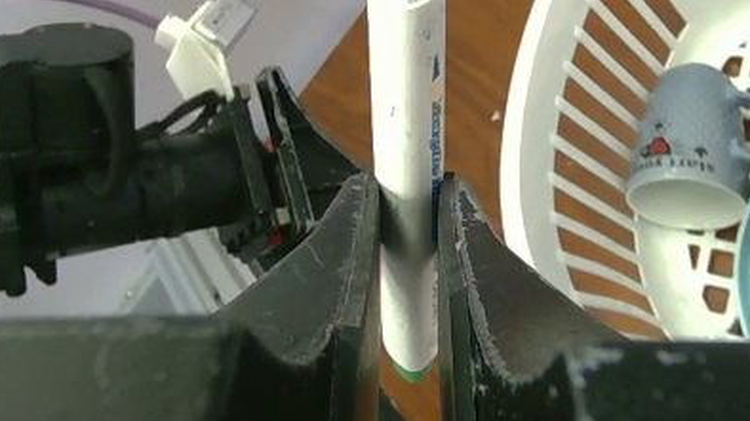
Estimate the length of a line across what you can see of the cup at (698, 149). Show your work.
Real size ~ 9.8 cm
Opposite edges: (670, 226), (726, 76)
Apparent size = sqrt((726 - 670)**2 + (226 - 76)**2) = 160 px
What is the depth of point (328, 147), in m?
0.44
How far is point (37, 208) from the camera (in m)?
0.37
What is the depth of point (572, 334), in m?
0.08
